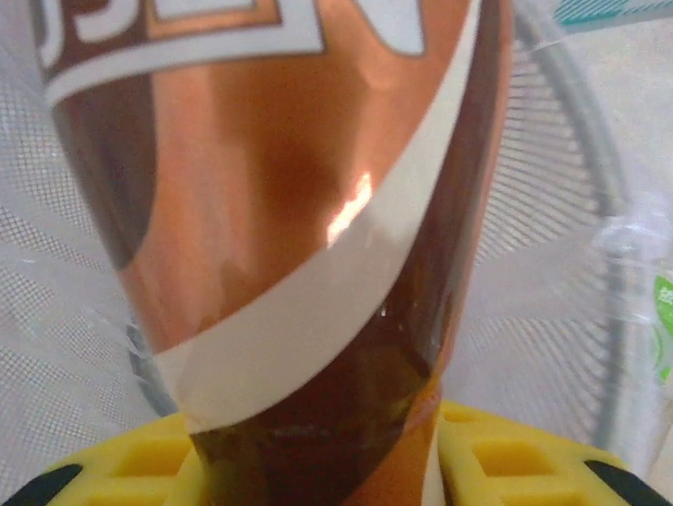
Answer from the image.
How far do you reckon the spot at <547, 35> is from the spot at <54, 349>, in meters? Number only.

0.275

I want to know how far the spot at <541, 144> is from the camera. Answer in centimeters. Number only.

12.5

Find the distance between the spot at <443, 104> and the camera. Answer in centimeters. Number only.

5.8

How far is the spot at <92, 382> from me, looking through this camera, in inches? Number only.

10.4

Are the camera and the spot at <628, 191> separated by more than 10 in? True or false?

False

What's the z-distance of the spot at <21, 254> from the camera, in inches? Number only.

8.5

